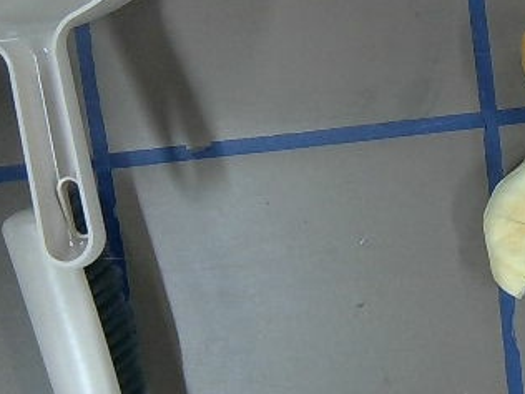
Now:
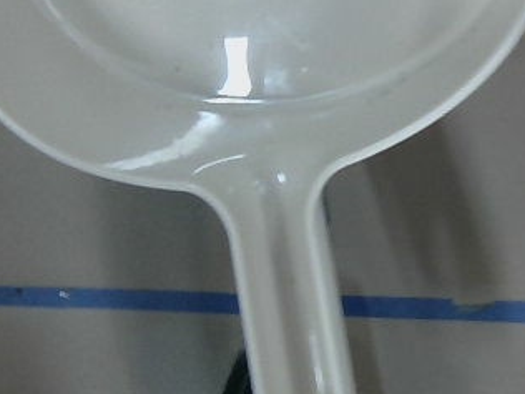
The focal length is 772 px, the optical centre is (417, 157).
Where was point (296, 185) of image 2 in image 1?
[48, 39]
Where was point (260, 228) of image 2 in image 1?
[25, 62]
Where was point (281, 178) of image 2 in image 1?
[40, 38]
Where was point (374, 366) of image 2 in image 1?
[139, 202]
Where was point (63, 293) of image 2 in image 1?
out of view
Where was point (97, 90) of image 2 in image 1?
out of view
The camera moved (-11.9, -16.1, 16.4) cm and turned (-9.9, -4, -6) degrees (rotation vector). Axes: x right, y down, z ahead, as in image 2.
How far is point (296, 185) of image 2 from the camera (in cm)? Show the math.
Same point in image 1: (48, 39)
Lens distortion: small
With the camera's turn undone = (48, 39) rotated by (9.9, 4, 6) degrees = (118, -133)
Parallax in y = -133 - 185 = -318 px
Pixels from centre = -133 - 157 = -290 px
Depth = (focal length · move down - pixels from centre · move ahead) / parallax = (772 · (-16.1) - (-290) · 16.4) / (-318) = (-12429.2 - (-4756)) / (-318) = -7673.2 / (-318) = 24.1 cm
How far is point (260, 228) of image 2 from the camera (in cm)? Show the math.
Same point in image 1: (25, 62)
Lens distortion: small
With the camera's turn undone = (25, 62) rotated by (9.9, 4, 6) degrees = (95, -111)
Parallax in y = -111 - 228 = -339 px
Pixels from centre = -111 - 157 = -268 px
Depth = (focal length · move down - pixels from centre · move ahead) / parallax = (772 · (-16.1) - (-268) · 16.4) / (-339) = (-12429.2 - (-4395.2)) / (-339) = -8034 / (-339) = 23.7 cm
